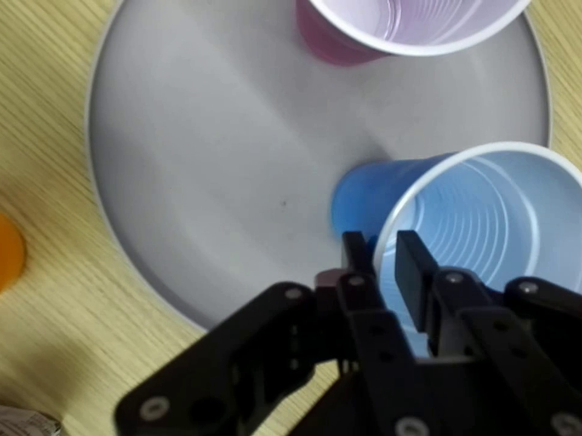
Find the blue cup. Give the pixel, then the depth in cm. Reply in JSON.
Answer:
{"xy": [516, 200], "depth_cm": 19.4}

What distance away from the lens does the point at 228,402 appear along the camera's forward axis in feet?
0.28

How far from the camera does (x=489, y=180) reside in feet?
0.66

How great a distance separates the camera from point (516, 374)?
0.270ft

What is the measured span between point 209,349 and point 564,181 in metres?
0.14

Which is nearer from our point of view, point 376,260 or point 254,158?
point 376,260

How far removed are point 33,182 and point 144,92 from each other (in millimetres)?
83

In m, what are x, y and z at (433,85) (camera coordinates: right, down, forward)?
(0.085, -0.079, 0.261)

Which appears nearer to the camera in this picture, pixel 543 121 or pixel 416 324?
pixel 416 324

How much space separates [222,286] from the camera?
0.906 feet

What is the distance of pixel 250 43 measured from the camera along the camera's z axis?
25.1 centimetres

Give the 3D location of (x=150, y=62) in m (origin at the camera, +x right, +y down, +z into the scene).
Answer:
(-0.078, -0.087, 0.249)

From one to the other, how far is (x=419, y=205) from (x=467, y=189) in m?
0.04

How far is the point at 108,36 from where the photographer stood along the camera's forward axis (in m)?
0.24

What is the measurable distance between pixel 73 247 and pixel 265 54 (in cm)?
16.1

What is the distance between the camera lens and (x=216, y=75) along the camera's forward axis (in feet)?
0.83

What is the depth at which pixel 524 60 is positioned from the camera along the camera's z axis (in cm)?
25.8

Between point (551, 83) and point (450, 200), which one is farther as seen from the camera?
point (551, 83)
